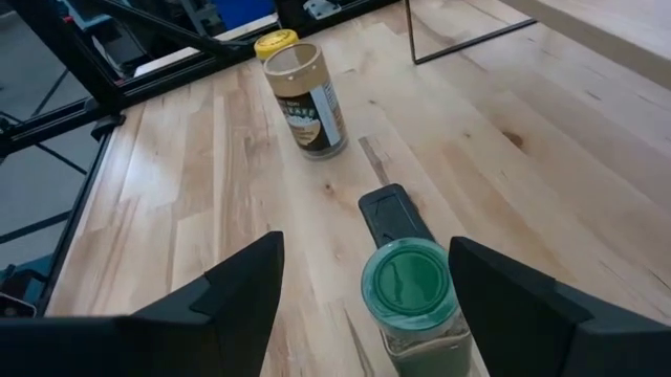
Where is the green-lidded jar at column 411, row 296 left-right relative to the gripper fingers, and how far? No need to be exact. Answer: right: 2cm
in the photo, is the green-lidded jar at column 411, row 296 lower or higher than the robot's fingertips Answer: lower
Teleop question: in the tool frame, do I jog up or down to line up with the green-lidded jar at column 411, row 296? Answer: down
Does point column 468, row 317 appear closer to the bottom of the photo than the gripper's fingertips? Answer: yes
